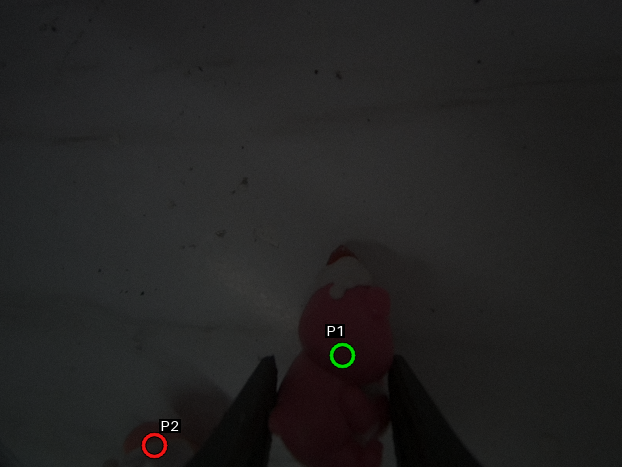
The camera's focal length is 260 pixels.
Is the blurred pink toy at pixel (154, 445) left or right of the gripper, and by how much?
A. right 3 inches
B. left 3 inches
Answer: B
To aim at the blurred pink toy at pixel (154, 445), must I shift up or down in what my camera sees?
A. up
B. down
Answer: B
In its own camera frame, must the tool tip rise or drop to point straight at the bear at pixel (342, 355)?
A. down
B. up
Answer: B
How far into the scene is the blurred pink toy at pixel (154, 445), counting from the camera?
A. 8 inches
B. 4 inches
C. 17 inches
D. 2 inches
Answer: B
